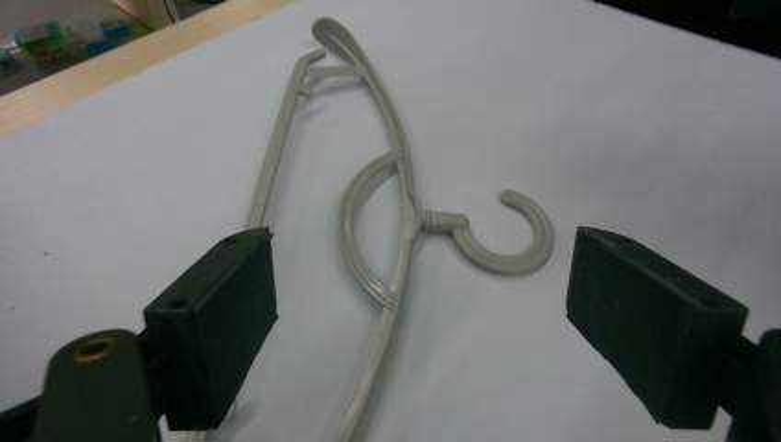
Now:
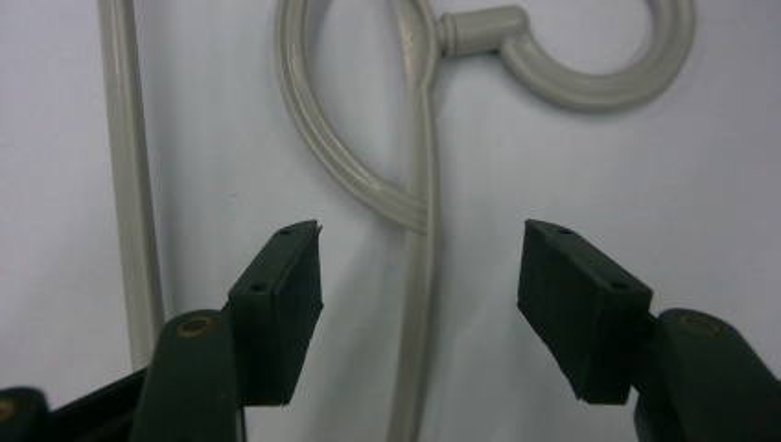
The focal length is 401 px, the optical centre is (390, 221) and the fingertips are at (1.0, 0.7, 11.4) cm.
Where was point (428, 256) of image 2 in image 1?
[391, 322]
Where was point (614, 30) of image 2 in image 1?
[515, 236]
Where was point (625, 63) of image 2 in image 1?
[519, 252]
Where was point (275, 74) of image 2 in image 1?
[335, 227]
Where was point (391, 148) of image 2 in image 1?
[385, 267]
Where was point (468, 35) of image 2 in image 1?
[437, 222]
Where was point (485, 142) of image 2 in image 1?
[437, 277]
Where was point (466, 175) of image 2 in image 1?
[424, 291]
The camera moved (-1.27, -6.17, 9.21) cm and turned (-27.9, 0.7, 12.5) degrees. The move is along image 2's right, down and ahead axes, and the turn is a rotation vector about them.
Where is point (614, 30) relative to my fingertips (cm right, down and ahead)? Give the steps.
Match in image 1: (515, 236)
Lens distortion: small
With the camera's turn undone = (515, 236) rotated by (27.9, -0.7, -12.5) degrees = (502, -3)
Disparity in x = 502 - 614 = -112 px
Pixels from centre = 502 - 390 = 112 px
Depth = (focal length * move right - pixels from centre * move ahead) / disparity = (401 * (-1.27) - 112 * 9.21) / (-112) = (-509.27 - 1031.52) / (-112) = -1540.79 / (-112) = 13.8 cm
Right of the camera = (x - centre x) * depth / focal length = (614 - 390) * 13.8 / 401 = 7.7 cm
Down from the camera = (y - centre y) * depth / focal length = (30 - 221) * 13.8 / 401 = -6.6 cm
From the fingertips = (right, down, depth) - fingertips = (7.7, -6.6, 13.8) - (1.0, 0.7, 11.4) = (6.7, -7.3, 2.4) cm
Between the fingers? no
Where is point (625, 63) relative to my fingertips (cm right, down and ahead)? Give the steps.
Match in image 1: (519, 252)
Lens distortion: small
With the camera's turn undone = (519, 252) rotated by (27.9, -0.7, -12.5) degrees = (508, 16)
Disparity in x = 508 - 625 = -117 px
Pixels from centre = 508 - 390 = 118 px
Depth = (focal length * move right - pixels from centre * move ahead) / disparity = (401 * (-1.27) - 118 * 9.21) / (-117) = (-509.27 - 1086.78) / (-117) = -1596.05 / (-117) = 13.6 cm
Right of the camera = (x - centre x) * depth / focal length = (625 - 390) * 13.6 / 401 = 8.0 cm
Down from the camera = (y - centre y) * depth / focal length = (63 - 221) * 13.6 / 401 = -5.4 cm
From the fingertips = (right, down, depth) - fingertips = (8.0, -5.4, 13.6) - (1.0, 0.7, 11.4) = (7.0, -6.1, 2.2) cm
Between the fingers? no
